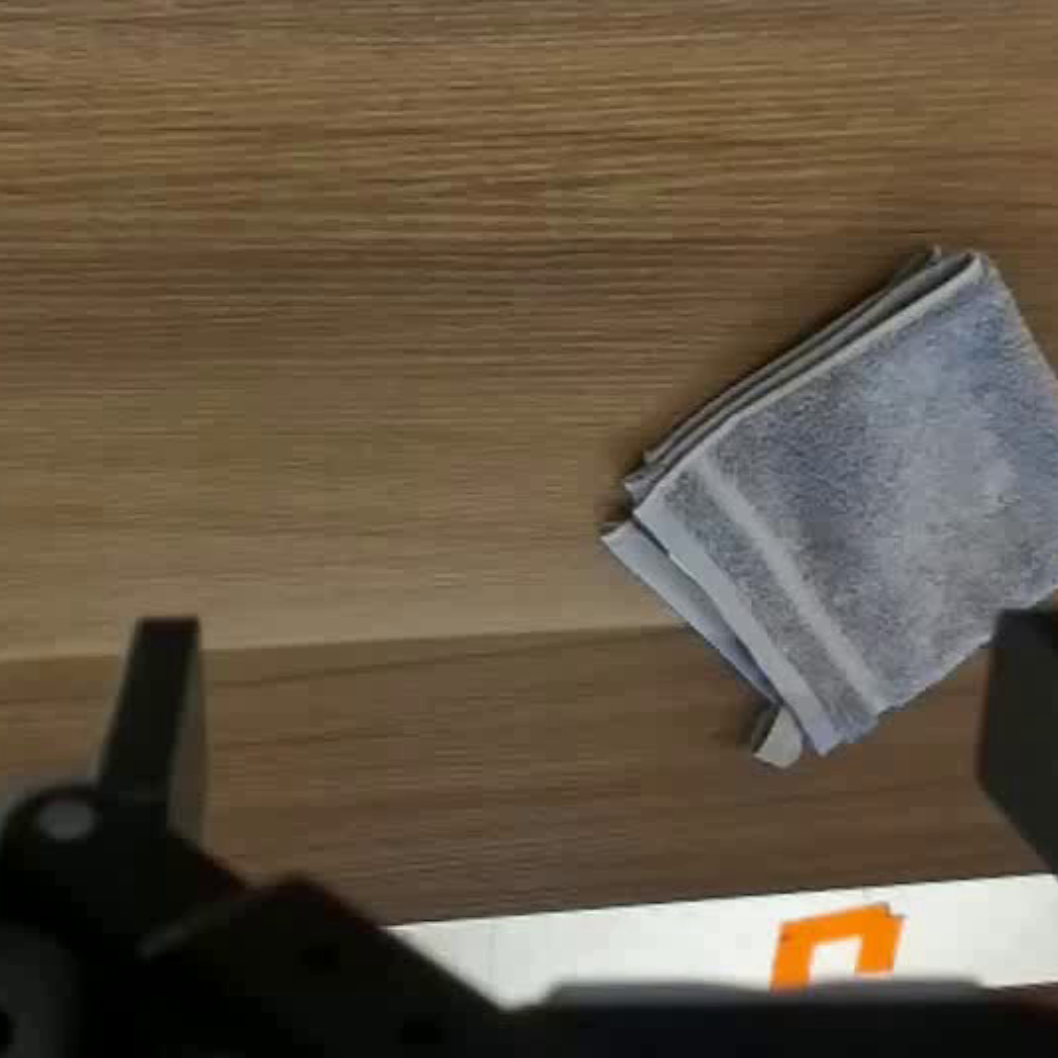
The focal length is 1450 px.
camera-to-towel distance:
0.64 meters.
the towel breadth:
0.19 meters.
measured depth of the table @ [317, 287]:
0.57 meters.
